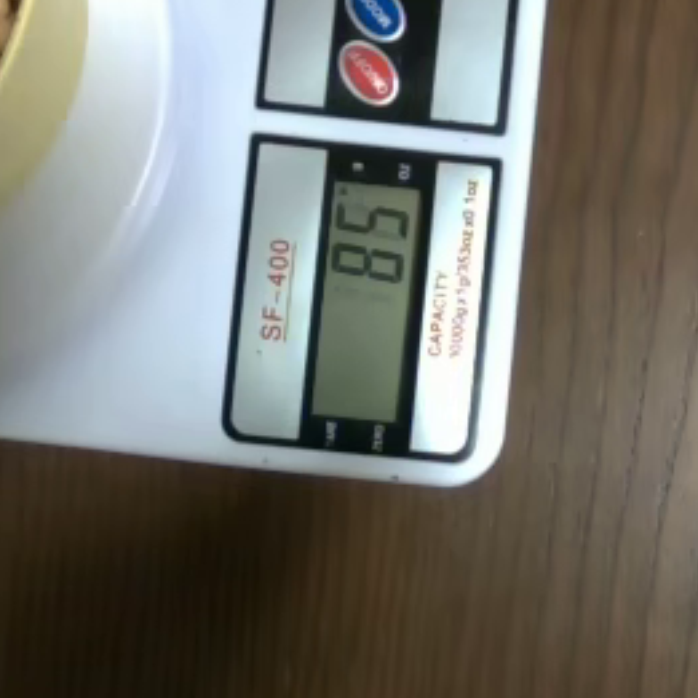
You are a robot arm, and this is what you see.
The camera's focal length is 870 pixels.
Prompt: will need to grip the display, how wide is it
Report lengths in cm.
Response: Around 2.0 centimetres, I'd say.

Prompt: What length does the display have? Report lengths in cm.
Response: I'd put the display at 5.2 centimetres.

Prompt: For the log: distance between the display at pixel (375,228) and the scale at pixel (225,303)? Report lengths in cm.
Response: About 3.8 centimetres, straight-line.

